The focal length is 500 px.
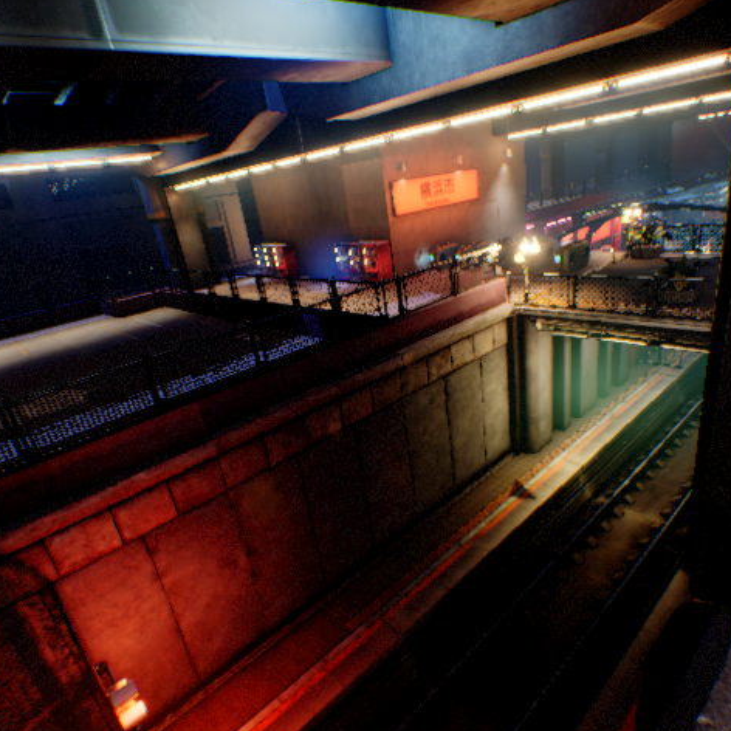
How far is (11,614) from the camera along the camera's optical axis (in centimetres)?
918

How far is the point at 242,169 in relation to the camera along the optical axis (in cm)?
2348

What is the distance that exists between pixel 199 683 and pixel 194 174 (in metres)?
24.0

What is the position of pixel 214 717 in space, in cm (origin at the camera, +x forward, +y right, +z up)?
(1145, -358, -840)

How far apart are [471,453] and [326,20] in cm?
1391

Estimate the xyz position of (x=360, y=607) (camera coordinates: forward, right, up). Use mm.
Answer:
(13855, -138, -6970)

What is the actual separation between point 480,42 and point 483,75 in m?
0.71

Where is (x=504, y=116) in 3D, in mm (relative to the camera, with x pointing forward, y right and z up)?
(27958, 7704, 13644)

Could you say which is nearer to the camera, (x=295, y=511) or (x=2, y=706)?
(x=2, y=706)

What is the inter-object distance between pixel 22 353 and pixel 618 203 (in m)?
43.1

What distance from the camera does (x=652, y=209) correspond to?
110 ft

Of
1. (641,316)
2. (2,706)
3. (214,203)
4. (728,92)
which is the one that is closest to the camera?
(2,706)

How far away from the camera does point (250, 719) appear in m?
11.2

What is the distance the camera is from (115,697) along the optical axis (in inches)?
335

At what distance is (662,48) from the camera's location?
33.8 feet

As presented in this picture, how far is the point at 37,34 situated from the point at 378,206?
1746 centimetres

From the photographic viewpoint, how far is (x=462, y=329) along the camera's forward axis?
16450 mm

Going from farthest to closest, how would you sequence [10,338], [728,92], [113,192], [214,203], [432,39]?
1. [214,203]
2. [113,192]
3. [10,338]
4. [728,92]
5. [432,39]

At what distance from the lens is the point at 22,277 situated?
123ft

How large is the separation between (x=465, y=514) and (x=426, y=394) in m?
4.64

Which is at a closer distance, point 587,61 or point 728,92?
point 587,61

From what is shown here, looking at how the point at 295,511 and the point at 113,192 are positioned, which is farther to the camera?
the point at 113,192

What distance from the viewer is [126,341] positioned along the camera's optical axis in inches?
864
